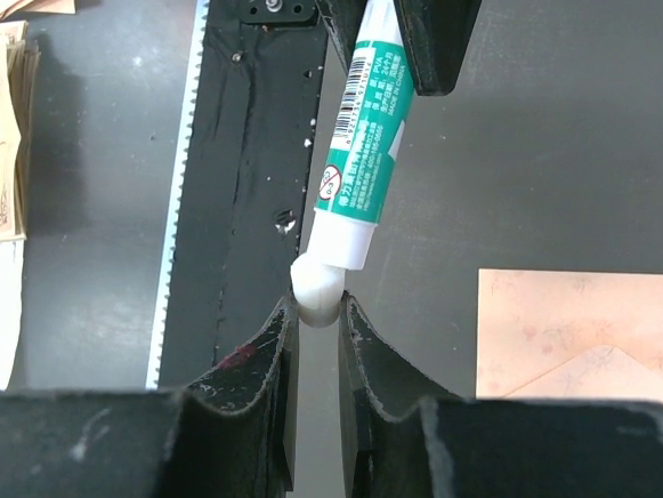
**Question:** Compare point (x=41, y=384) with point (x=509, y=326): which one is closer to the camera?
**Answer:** point (x=509, y=326)

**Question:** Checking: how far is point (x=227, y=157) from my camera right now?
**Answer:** around 380 mm

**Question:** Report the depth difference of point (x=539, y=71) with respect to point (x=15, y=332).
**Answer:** around -140 mm

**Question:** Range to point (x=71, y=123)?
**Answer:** around 435 mm

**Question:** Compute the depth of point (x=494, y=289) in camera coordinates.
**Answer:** around 314 mm

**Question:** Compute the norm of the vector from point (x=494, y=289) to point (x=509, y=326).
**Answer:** around 27 mm

